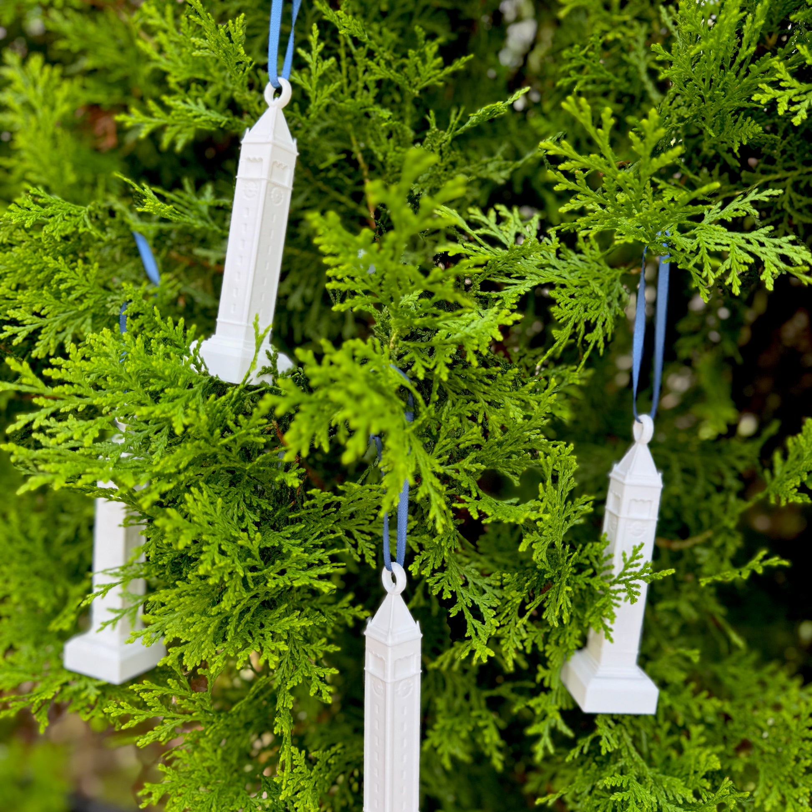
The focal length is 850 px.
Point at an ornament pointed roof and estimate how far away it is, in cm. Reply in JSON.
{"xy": [639, 458], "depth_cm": 28.1}
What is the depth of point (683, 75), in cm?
26.3
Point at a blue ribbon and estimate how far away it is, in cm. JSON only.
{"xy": [402, 498], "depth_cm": 24.8}
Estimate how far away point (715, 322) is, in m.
0.366
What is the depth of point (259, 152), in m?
0.262
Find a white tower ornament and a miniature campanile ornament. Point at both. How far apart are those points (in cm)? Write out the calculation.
White tower ornament: at (254, 243), depth: about 26.4 cm
Miniature campanile ornament: at (626, 531), depth: about 28.2 cm
Difference in the image plane: about 15.2 cm
Depth difference = 28.2 - 26.4 = 1.8 cm
Straight-line distance = sqrt(difference in the image plane^2 + depth difference^2) = sqrt(15.2^2 + 1.8^2) = 15.3 cm
